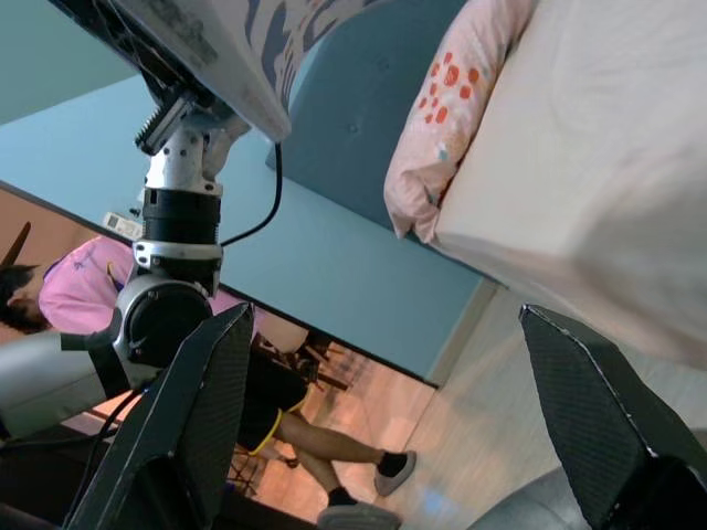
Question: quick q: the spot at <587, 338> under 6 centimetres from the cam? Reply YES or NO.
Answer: NO

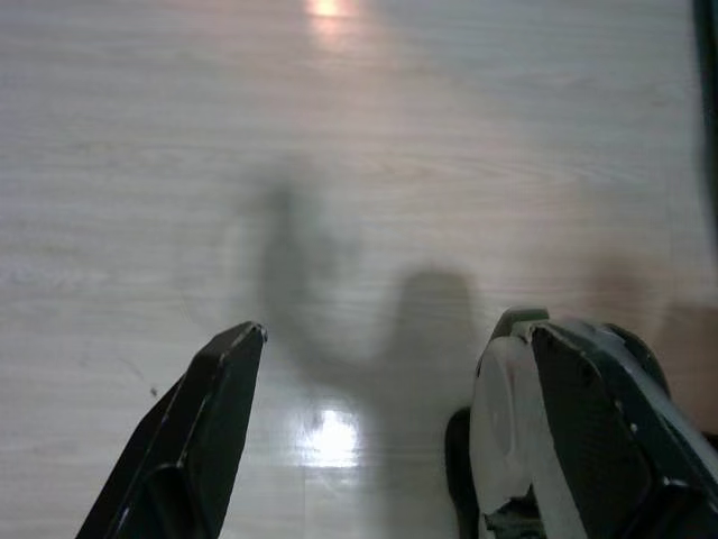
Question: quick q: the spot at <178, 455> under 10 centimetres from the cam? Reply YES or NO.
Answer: YES

